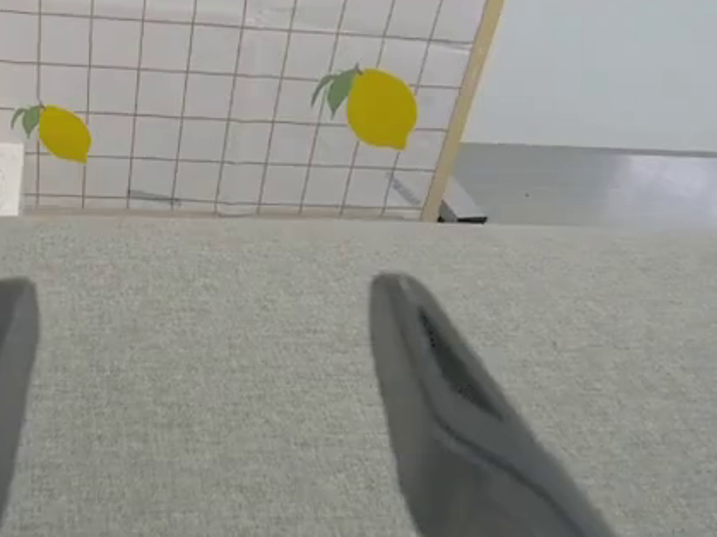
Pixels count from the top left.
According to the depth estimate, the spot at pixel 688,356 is thirty-six centimetres from the camera.
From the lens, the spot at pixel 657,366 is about thirty-four centimetres away.
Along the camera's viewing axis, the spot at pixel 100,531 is twenty-two centimetres out.
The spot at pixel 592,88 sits one hundred twenty-two centimetres from the camera.
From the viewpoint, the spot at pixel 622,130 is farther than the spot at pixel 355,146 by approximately thirty-four centimetres.
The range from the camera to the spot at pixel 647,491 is twenty-eight centimetres.
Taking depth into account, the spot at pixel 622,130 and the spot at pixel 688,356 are ninety-eight centimetres apart.
